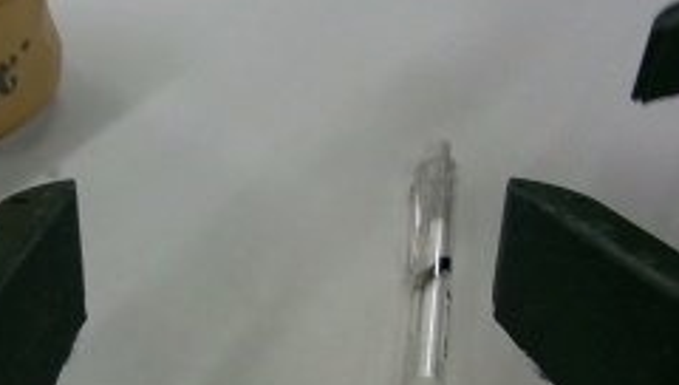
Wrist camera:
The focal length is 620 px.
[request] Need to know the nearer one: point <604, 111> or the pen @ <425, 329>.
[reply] The pen @ <425, 329>
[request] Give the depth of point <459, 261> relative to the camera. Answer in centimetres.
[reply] 22.5 centimetres
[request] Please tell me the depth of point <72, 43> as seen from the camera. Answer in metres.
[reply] 0.230 metres
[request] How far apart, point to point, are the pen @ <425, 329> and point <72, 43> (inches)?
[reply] 6.7 inches
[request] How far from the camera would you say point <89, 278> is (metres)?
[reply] 0.179 metres
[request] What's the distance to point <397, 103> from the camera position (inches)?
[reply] 10.3 inches
